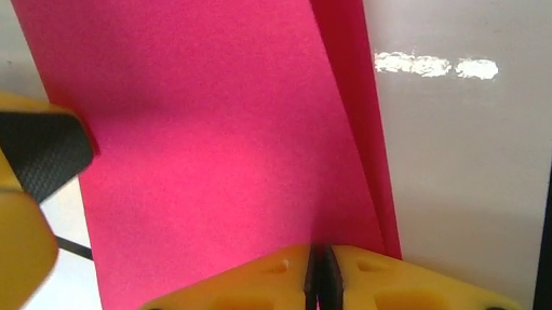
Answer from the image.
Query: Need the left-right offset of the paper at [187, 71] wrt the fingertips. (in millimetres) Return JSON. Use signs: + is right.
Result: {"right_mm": -31}
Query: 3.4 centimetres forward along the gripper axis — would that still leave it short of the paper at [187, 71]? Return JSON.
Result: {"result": false}
